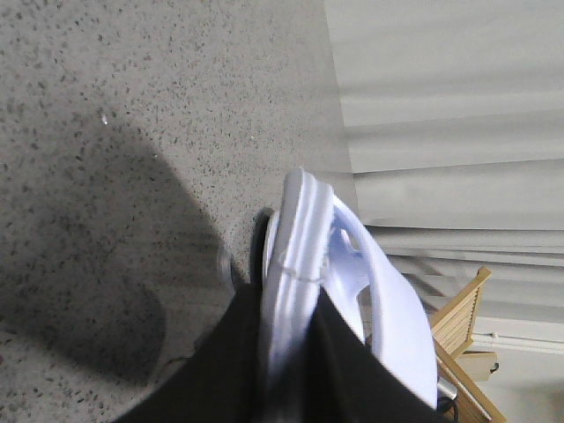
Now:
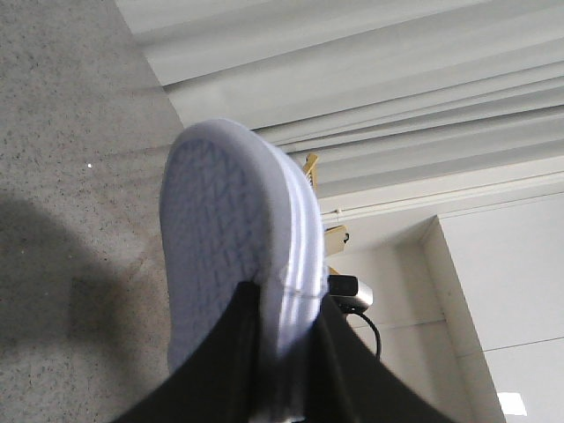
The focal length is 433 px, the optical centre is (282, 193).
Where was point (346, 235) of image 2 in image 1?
[495, 365]
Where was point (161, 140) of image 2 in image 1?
hidden
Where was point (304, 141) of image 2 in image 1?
[472, 251]
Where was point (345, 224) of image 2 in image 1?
[497, 351]
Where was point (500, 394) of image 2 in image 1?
out of view
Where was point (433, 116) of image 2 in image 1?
out of view
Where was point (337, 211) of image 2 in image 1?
[492, 335]
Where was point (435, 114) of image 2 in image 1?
out of view
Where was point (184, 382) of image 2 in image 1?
on the gripper
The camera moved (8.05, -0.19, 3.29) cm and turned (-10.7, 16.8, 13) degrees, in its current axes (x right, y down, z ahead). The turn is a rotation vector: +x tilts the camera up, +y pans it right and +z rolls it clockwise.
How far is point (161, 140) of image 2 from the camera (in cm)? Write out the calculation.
In image 1: hidden, so can't triangulate
Depth by eye ≈ 72.8 cm
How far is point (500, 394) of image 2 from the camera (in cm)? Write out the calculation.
In image 1: out of view, so can't triangulate
Depth by eye ≈ 139.7 cm
